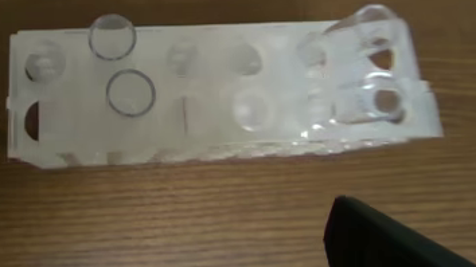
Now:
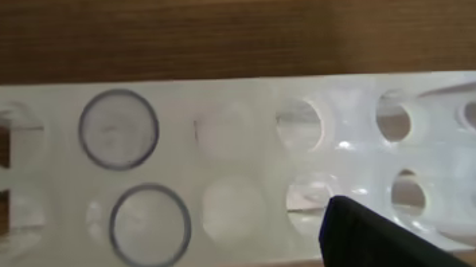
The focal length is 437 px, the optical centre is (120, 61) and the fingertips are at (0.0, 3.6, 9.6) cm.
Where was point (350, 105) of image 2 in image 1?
[281, 46]
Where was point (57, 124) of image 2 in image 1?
[74, 55]
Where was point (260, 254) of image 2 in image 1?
[215, 141]
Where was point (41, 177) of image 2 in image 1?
[64, 88]
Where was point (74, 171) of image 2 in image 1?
[87, 75]
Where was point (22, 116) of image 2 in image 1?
[49, 58]
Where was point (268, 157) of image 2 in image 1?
[220, 81]
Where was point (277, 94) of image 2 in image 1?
[229, 39]
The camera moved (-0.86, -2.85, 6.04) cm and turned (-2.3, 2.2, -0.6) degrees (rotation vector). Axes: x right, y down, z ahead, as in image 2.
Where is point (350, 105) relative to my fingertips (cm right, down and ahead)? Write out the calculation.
In image 1: (281, 46)
Lens distortion: small
Corrected for the turn = (281, 46) rotated by (2.3, -2.2, 0.6) degrees = (263, 30)
Parallax in x = 263 - 350 = -87 px
Pixels from centre = 263 - 120 = 143 px
Depth = (focal length · move right - pixels from centre · move ahead) / parallax = (437 · (-0.86) - 143 · 6.04) / (-87) = (-375.82 - 863.72) / (-87) = -1239.54 / (-87) = 14.2 cm
Right of the camera = (x - centre x) · depth / focal length = (350 - 120) · 14.2 / 437 = 7.5 cm
Down from the camera = (y - centre y) · depth / focal length = (105 - 61) · 14.2 / 437 = 1.4 cm
From the fingertips = (right, down, depth) - fingertips = (7.5, 1.4, 14.2) - (0.0, 3.6, 9.6) = (7.5, -2.2, 4.6) cm
Between the fingers? no
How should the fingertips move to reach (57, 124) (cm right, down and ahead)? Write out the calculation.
In image 1: (74, 55)
Lens distortion: small
Corrected for the turn = (74, 55) rotated by (2.3, -2.2, 0.6) degrees = (57, 37)
Parallax in y = 37 - 124 = -87 px
Pixels from centre = 37 - 61 = -24 px
Depth = (focal length · move down - pixels from centre · move ahead) / parallax = (437 · (-2.85) - (-24) · 6.04) / (-87) = (-1245.45 - (-144.96)) / (-87) = -1100.49 / (-87) = 12.6 cm
Right of the camera = (x - centre x) · depth / focal length = (57 - 120) · 12.6 / 437 = -1.8 cm
Down from the camera = (y - centre y) · depth / focal length = (124 - 61) · 12.6 / 437 = 1.8 cm
From the fingertips = (right, down, depth) - fingertips = (-1.8, 1.8, 12.6) - (0.0, 3.6, 9.6) = (-1.8, -1.8, 3.0) cm
Between the fingers? no
